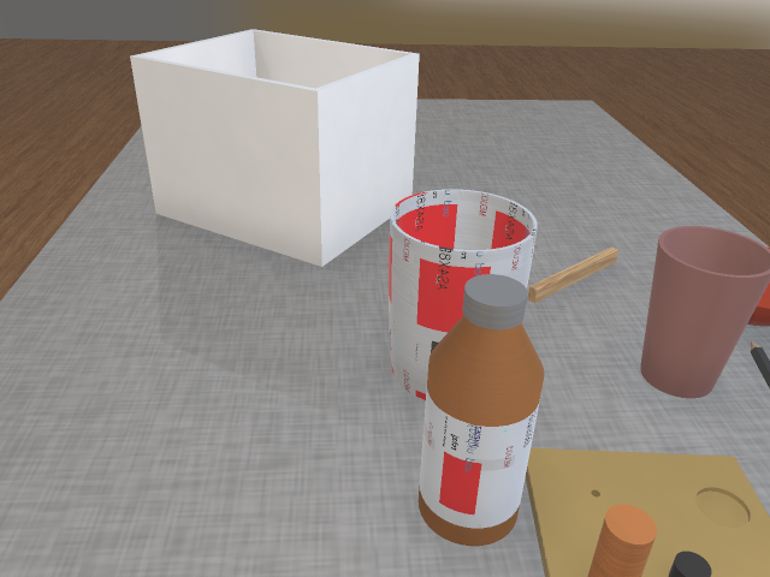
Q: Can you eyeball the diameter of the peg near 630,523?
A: 2 cm
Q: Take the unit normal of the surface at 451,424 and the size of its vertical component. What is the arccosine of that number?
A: 90°
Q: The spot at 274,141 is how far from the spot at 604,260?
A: 33 cm
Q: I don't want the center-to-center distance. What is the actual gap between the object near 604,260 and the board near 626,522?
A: 19 cm
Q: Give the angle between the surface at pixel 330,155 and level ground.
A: 90°
